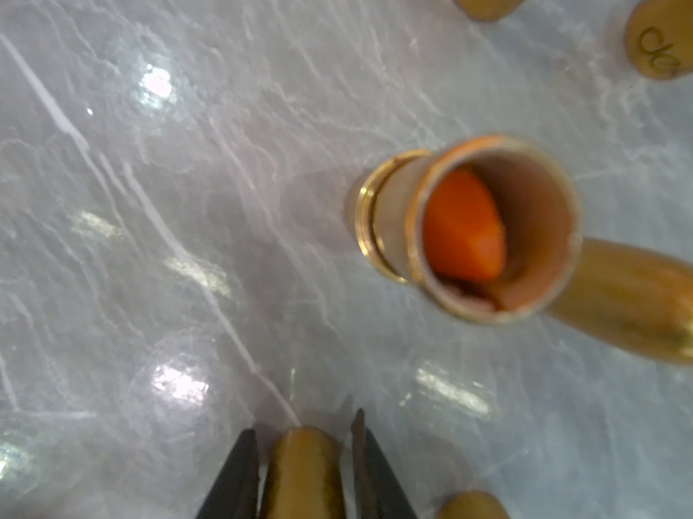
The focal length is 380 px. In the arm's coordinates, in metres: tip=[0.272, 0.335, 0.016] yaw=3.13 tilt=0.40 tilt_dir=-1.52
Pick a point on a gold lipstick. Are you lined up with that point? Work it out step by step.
Gold lipstick: at (301, 488)
Spot straight below the gripper: (309, 449)
Offset right in the picture ≈ -0.001 m
Offset up in the picture ≈ 0.004 m
Picture right, in the arm's axes = (cos(yaw), sin(yaw)) = (cos(3.13), sin(3.13)) = (-1.000, 0.012)
Picture up, in the arm's axes = (-sin(yaw), cos(yaw)) = (-0.012, -1.000)
Move = offset right · picture right + offset up · picture up = -0.001 · (-1.000, 0.012) + 0.004 · (-0.012, -1.000) = (0.001, -0.004) m
New position = tip + move = (0.272, 0.335) + (0.001, -0.004) = (0.273, 0.331) m
Length of the move = √(0.001² + (-0.004)²) = 0.004 m
Lined up (within 0.02 m)? 0.004 < 0.02, so yes
